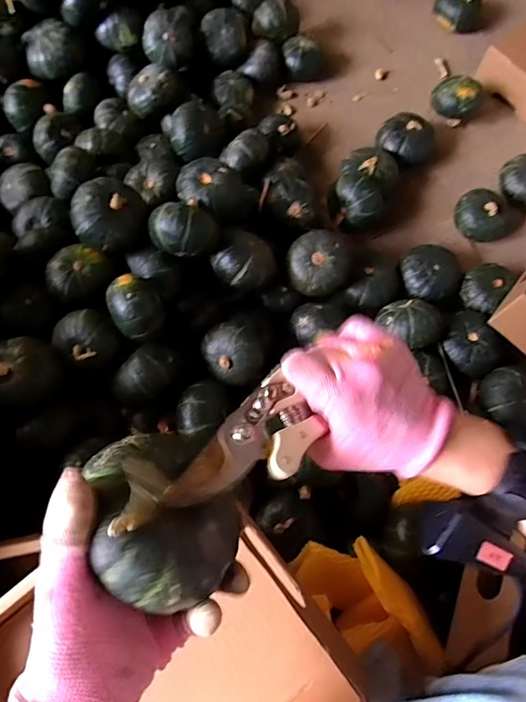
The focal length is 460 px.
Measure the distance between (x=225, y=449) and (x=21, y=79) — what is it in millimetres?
758

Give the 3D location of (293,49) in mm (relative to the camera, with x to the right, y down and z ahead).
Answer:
(50, -503, 766)

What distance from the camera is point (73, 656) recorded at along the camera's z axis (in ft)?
0.724

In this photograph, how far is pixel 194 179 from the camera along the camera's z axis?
58.1 cm

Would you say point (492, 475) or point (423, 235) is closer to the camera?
point (492, 475)

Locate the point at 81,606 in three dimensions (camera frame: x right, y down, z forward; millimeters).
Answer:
(-89, 126, 226)

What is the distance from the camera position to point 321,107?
0.801m

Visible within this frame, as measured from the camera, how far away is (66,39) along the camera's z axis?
696 millimetres

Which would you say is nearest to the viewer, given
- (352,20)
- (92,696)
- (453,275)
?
(92,696)

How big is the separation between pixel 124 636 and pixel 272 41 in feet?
2.851

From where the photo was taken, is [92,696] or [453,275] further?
[453,275]

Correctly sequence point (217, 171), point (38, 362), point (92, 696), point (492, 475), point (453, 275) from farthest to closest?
point (453, 275) → point (217, 171) → point (38, 362) → point (492, 475) → point (92, 696)

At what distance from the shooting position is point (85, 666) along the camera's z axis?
0.224 m

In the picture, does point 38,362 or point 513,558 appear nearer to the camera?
point 513,558

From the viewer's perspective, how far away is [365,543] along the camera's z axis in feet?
1.596

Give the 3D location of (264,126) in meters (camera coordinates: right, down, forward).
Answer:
(0.002, -0.355, 0.728)

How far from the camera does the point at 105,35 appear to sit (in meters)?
0.708

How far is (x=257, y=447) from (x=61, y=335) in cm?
34.4

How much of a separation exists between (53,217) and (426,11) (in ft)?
2.512

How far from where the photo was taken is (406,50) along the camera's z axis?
828 millimetres

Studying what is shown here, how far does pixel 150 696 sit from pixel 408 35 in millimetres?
1044

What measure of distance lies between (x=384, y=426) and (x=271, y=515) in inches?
10.42

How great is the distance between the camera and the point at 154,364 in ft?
1.730
